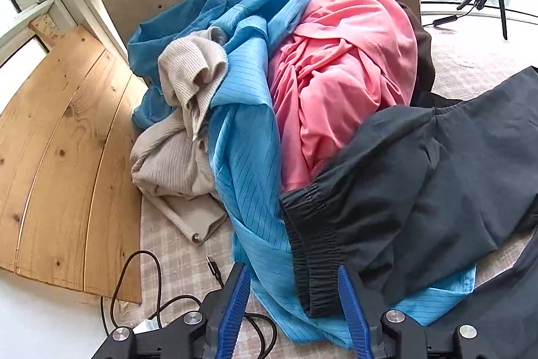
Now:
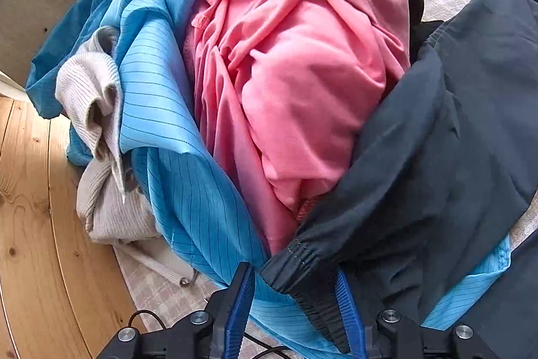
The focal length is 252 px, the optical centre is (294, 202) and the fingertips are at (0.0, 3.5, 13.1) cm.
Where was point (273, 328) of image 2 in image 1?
[259, 273]
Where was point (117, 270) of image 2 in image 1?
[137, 218]
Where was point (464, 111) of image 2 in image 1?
[454, 162]
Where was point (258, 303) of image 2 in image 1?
[257, 243]
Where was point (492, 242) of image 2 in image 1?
[458, 265]
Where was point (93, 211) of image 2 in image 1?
[146, 156]
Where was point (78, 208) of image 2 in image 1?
[134, 149]
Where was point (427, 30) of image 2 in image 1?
[445, 104]
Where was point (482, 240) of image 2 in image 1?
[449, 261]
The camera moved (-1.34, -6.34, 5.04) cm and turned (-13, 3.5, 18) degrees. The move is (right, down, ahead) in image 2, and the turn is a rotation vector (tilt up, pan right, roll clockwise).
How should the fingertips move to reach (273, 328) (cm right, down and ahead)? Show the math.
In image 1: (259, 273)
Lens distortion: too large to triangulate
Depth ≈ 15.2 cm
Right of the camera ≈ -1.4 cm
Down from the camera ≈ 8.3 cm
Offset = (right, down, depth) - fingertips = (-1.4, 8.3, 15.2) - (0.0, 3.5, 13.1) = (-1.4, 4.8, 2.1) cm
Between the fingers? no
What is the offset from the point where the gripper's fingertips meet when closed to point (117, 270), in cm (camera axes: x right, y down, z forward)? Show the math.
In image 1: (137, 218)
Lens distortion: too large to triangulate
Depth ≈ 25.8 cm
Right of the camera ≈ -22.9 cm
Down from the camera ≈ 8.7 cm
Offset = (right, down, depth) - fingertips = (-22.9, 8.7, 25.8) - (0.0, 3.5, 13.1) = (-22.9, 5.2, 12.7) cm
Between the fingers? no
